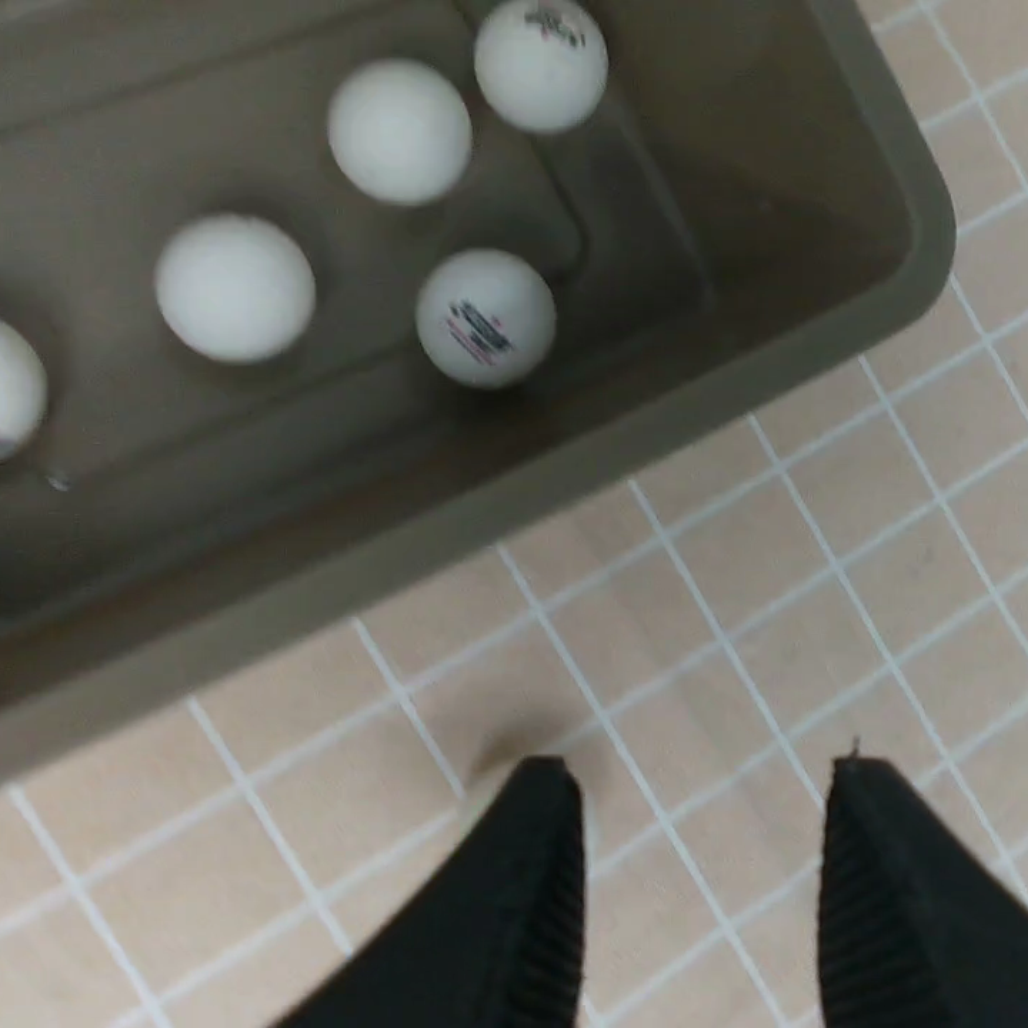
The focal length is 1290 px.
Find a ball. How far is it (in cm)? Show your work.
Position in the image: (236, 276)
Edges: (236, 216), (236, 363)
Span in the image = 363 - 216 = 147 px
Physical span: about 3.9 cm
Distance = focal length * physical span / span in the image = 1290 * 3.9 / 147 = 34.2 cm
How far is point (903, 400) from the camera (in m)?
0.441
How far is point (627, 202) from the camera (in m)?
0.413
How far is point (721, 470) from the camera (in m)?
0.415
